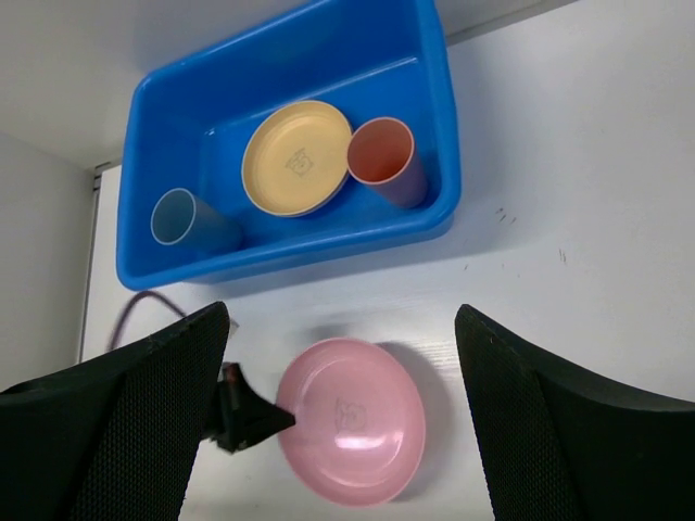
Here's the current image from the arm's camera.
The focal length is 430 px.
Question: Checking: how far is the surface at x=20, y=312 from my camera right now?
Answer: around 31.3in

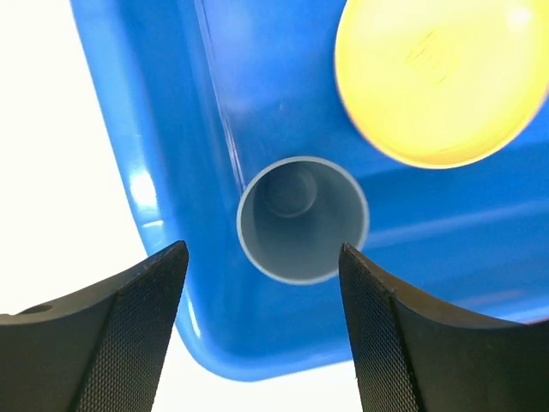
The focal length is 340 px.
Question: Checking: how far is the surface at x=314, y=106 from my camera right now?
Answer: around 13.1in

